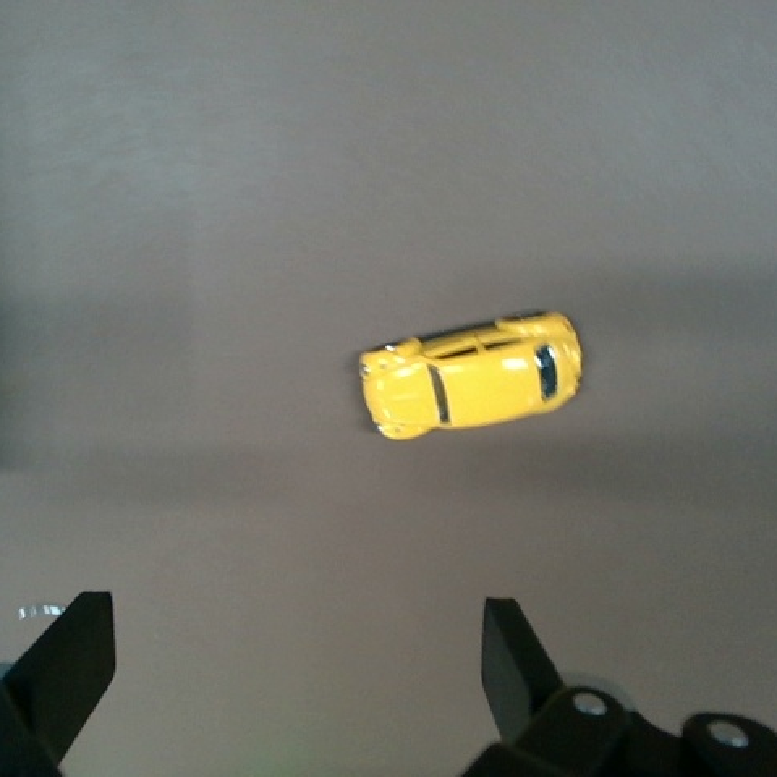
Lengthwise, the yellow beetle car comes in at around 10.3 cm.
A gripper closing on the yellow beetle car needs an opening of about 4.7 cm.
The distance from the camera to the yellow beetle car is 28.6 cm.
